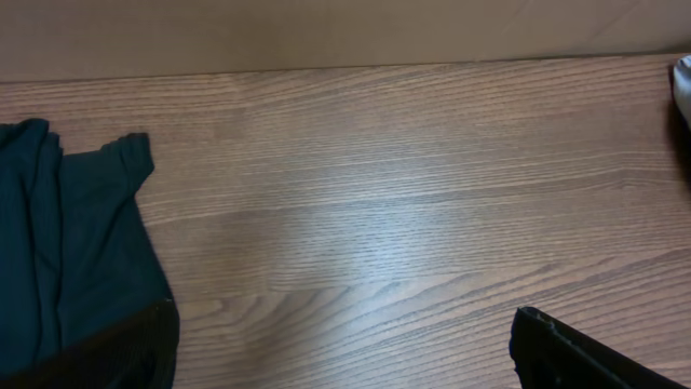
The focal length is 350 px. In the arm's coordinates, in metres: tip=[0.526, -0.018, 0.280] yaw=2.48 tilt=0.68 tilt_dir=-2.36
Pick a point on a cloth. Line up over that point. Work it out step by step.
Cloth: pixel (82, 277)
Where the gripper would land: (318, 284)
Error right in the image: about -0.232 m
Error up in the image: about 0.005 m
Image right, in the arm's axes = (cos(yaw), sin(yaw)) = (cos(2.48), sin(2.48)) = (-0.789, 0.614)
Image up, in the arm's axes = (-sin(yaw), cos(yaw)) = (-0.614, -0.789)
Move = error right * image right + error up * image up = -0.232 * (-0.789, 0.614) + 0.005 * (-0.614, -0.789) = (0.180, -0.146) m
Goal = tip + move = (0.526, -0.018) + (0.180, -0.146) = (0.706, -0.164) m
Length of the move = sqrt(0.180^2 + (-0.146)^2) = 0.232 m
Lined up before moving (within 0.02 m)? 0.232 >= 0.02, so no
